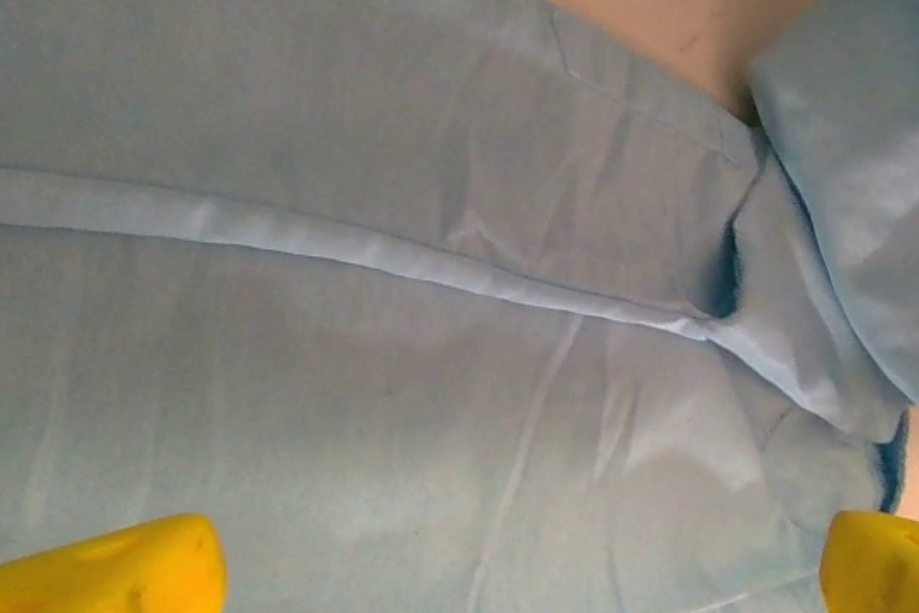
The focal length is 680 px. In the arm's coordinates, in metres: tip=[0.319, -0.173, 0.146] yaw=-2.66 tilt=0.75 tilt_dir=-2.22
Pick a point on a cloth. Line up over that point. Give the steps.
Cloth: pixel (388, 314)
Spot straight below the gripper: (230, 374)
Gap right in the picture ≈ 0.049 m
Gap up in the picture ≈ 0.010 m
Picture right, in the arm's axes = (cos(yaw), sin(yaw)) = (cos(-2.66), sin(-2.66)) = (-0.886, -0.463)
Picture up, in the arm's axes = (-sin(yaw), cos(yaw)) = (0.463, -0.886)
Move = gap right · picture right + gap up · picture up = 0.049 · (-0.886, -0.463) + 0.010 · (0.463, -0.886) = (-0.039, -0.032) m
Target = tip + move = (0.319, -0.173) + (-0.039, -0.032) = (0.280, -0.205) m
Length of the move = √((-0.039)² + (-0.032)²) = 0.050 m
Lined up before moving (within 0.02 m)? 0.050 ≥ 0.02, so no
